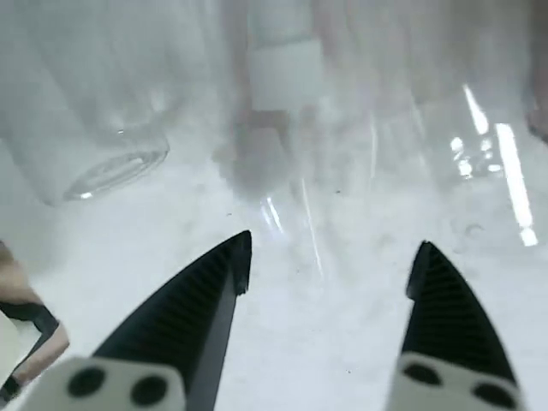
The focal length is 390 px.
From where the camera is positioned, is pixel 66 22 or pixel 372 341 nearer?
pixel 66 22

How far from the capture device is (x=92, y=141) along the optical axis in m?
0.155

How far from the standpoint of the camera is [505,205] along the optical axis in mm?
159

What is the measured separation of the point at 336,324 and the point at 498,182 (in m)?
0.096

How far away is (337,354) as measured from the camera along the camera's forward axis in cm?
19.8

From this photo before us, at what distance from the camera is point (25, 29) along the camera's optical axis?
13.7 centimetres

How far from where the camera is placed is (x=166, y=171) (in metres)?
0.160

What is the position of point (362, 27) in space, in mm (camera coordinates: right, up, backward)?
(28, 61, -134)

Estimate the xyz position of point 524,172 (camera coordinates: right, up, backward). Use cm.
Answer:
(9.6, 1.3, -15.3)

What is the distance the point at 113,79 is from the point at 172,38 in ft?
0.091

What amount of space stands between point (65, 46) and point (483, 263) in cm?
18.9

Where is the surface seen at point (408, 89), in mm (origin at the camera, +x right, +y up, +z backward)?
(47, 43, -142)

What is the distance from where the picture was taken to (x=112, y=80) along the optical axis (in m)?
0.145

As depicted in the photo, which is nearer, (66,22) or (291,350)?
(66,22)

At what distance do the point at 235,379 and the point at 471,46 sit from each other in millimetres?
193

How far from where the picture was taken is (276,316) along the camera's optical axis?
0.188 meters

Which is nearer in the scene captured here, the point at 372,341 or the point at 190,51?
the point at 190,51

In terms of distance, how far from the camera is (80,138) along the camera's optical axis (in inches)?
6.10

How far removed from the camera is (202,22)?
13.5cm

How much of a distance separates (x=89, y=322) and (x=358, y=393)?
0.147 metres

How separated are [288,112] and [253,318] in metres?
0.101
